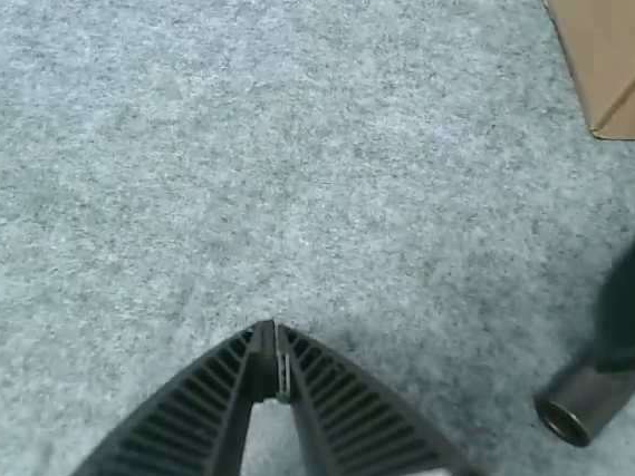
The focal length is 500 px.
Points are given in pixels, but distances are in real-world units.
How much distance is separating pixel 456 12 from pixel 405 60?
4.3cm

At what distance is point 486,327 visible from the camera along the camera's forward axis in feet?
0.581

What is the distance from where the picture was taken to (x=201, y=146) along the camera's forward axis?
204mm

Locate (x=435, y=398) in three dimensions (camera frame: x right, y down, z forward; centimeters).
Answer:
(3.9, 5.3, 16.5)

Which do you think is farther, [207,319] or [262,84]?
[262,84]

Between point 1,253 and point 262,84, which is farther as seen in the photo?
point 262,84

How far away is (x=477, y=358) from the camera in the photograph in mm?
172

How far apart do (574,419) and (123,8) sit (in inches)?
9.80

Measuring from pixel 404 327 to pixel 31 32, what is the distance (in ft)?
0.688

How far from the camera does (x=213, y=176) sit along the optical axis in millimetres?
198

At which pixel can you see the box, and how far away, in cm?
(611, 50), 20.3 cm

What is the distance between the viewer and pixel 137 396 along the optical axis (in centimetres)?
15.9

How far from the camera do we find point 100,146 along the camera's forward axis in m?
0.202

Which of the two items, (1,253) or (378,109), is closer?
(1,253)

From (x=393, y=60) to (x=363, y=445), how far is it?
191mm

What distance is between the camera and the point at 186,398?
0.093 meters

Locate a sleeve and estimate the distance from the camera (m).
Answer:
[576, 407], 0.150 m

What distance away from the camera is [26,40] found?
0.227 metres

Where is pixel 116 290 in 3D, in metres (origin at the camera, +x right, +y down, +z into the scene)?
(-0.070, 0.018, 0.175)
